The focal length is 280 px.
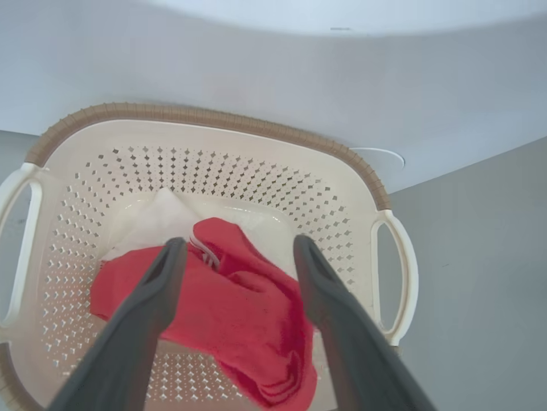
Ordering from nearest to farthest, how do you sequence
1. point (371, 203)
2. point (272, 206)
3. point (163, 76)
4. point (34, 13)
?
point (34, 13), point (163, 76), point (371, 203), point (272, 206)

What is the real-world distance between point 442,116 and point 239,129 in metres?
0.15

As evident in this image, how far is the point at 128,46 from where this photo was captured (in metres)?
0.15

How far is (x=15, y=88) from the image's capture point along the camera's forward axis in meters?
0.18

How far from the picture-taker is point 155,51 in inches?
5.92

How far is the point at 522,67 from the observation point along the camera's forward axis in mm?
166

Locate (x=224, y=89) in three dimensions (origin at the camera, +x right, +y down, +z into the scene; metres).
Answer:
(-0.034, -0.080, 0.186)

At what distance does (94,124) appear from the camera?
0.615ft

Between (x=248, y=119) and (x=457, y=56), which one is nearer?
(x=457, y=56)

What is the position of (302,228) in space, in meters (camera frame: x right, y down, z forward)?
(0.030, 0.025, 0.305)

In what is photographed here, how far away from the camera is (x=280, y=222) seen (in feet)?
1.07

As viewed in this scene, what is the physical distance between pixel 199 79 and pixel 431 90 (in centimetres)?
15.2

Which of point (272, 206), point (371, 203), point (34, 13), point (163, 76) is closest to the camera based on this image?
point (34, 13)

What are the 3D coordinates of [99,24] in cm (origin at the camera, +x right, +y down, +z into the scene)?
(-9.1, -9.6, 13.1)

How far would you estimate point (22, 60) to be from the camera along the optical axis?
15.0 centimetres

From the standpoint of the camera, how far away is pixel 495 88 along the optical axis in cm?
18.5

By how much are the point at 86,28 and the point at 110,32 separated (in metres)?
0.01

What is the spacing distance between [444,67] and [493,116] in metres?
0.08

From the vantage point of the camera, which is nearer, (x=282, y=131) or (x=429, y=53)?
(x=429, y=53)

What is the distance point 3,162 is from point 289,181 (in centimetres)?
32.3

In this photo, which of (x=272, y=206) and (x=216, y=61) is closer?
(x=216, y=61)

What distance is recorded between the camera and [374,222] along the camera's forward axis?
0.23 meters

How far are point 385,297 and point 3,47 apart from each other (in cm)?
50.2
